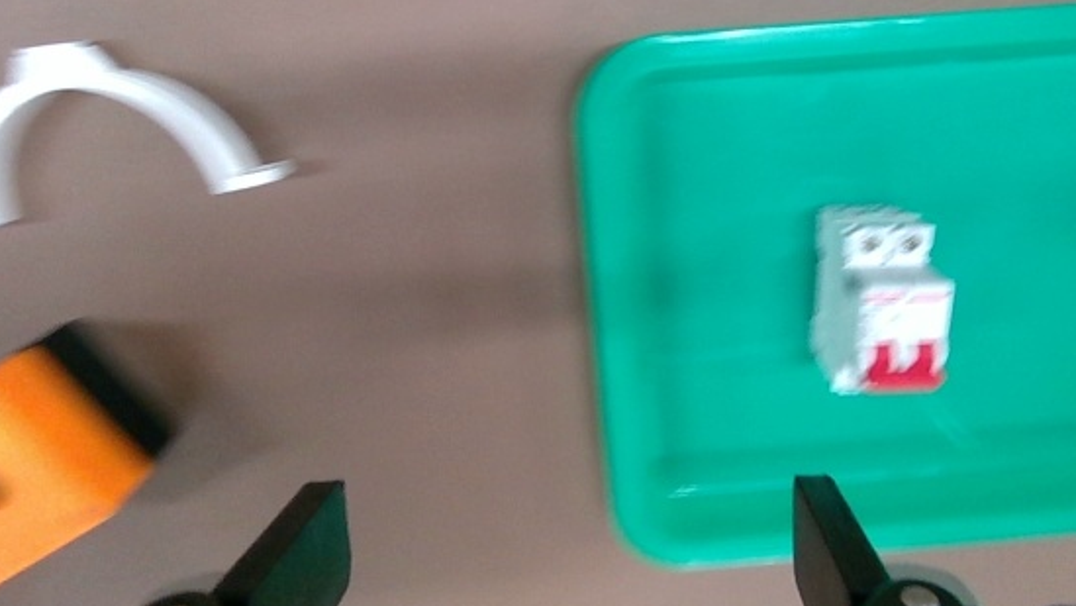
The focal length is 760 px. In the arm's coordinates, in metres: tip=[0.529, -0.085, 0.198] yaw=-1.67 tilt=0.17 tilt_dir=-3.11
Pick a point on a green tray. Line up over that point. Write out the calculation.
Green tray: pixel (1067, 138)
Spot straight below the gripper: (582, 240)
Error right in the picture ≈ 0.223 m
Error up in the picture ≈ 0.038 m
Picture right, in the arm's axes = (cos(yaw), sin(yaw)) = (cos(-1.67), sin(-1.67)) = (-0.099, -0.995)
Picture up, in the arm's axes = (-sin(yaw), cos(yaw)) = (0.995, -0.099)
Move = error right * picture right + error up * picture up = 0.223 * (-0.099, -0.995) + 0.038 * (0.995, -0.099) = (0.016, -0.226) m
Goal = tip + move = (0.529, -0.085) + (0.016, -0.226) = (0.545, -0.311) m
Distance to move = sqrt(0.016^2 + (-0.226)^2) = 0.227 m
Lined up to begin with (within 0.02 m)? 0.227 >= 0.02, so no
